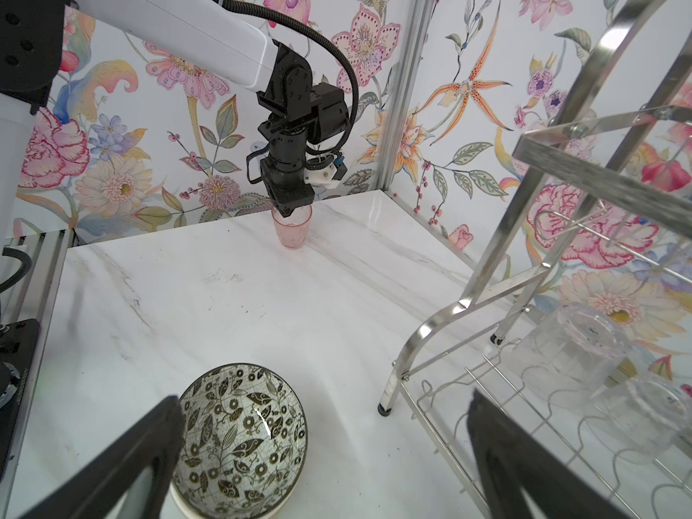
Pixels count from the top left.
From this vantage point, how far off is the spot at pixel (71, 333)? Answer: 38.0 cm from the camera.
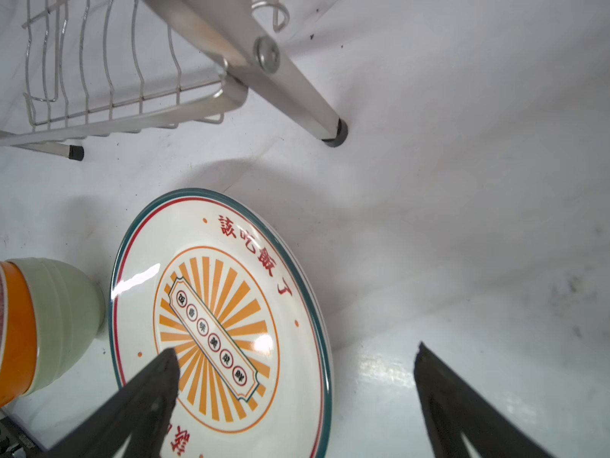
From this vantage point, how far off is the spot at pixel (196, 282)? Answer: 19.0 cm from the camera.
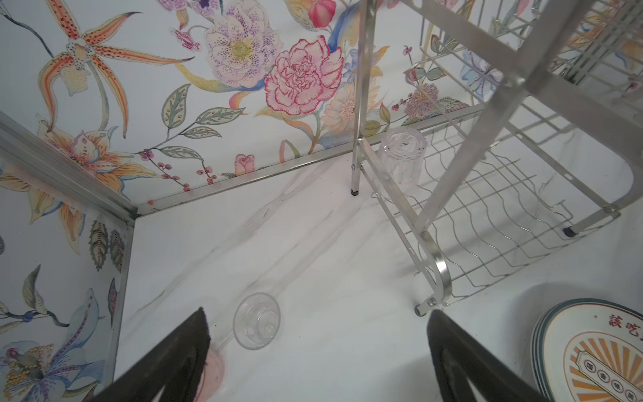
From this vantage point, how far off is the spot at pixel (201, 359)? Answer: 9.1 cm from the camera.
